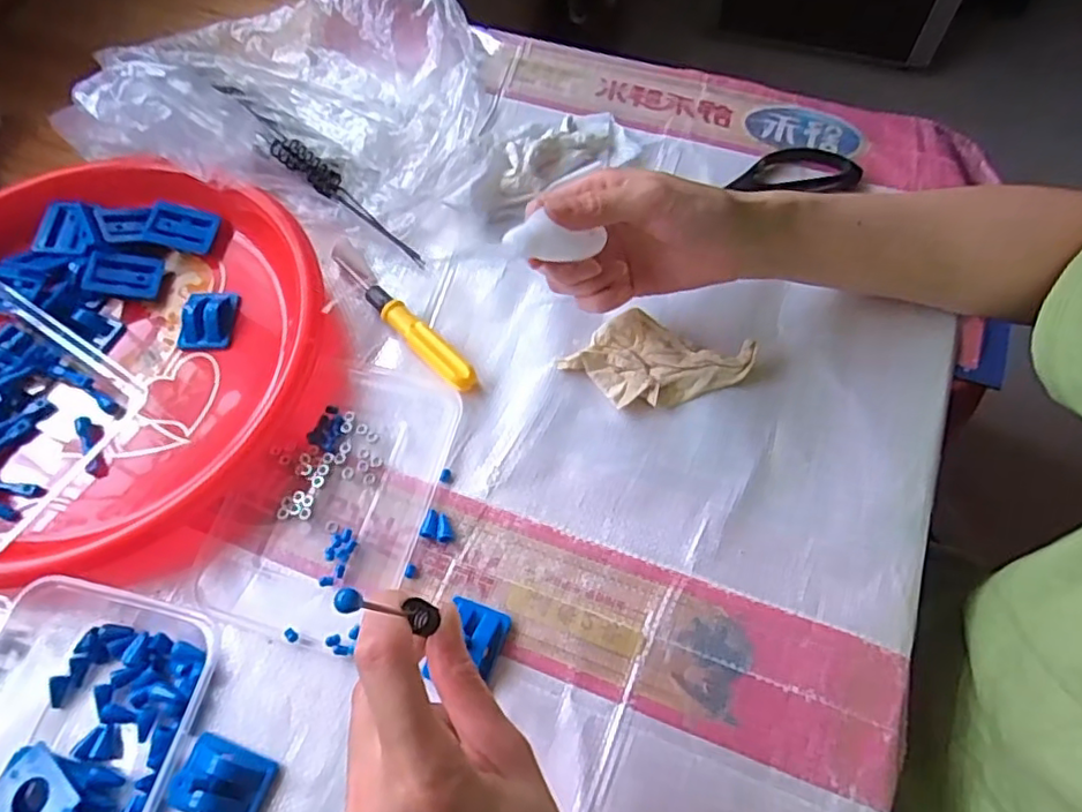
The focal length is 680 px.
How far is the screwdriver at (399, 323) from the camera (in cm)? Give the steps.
Edge pixels: (333, 249), (474, 390)
Real size across the line of sight ~ 13.1 cm
Size in the image = sqrt((474 - 333)**2 + (390 - 249)**2) = 199 px
Depth = focal length * real size / size in the image = 680 * 13.1 / 199 = 44.8 cm
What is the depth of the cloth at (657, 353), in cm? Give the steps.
Edge pixels: (557, 367), (756, 348)
Real size across the line of sight ~ 12.4 cm
Size in the image = sqrt((756 - 557)**2 + (367 - 348)**2) = 200 px
Depth = focal length * real size / size in the image = 680 * 12.4 / 200 = 42.2 cm
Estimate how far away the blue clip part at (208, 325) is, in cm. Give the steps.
Edge pixels: (180, 316), (237, 316)
Real size across the line of sight ~ 3.8 cm
Size in the image = 237 - 180 = 57 px
Depth = focal length * real size / size in the image = 680 * 3.8 / 57 = 45.3 cm
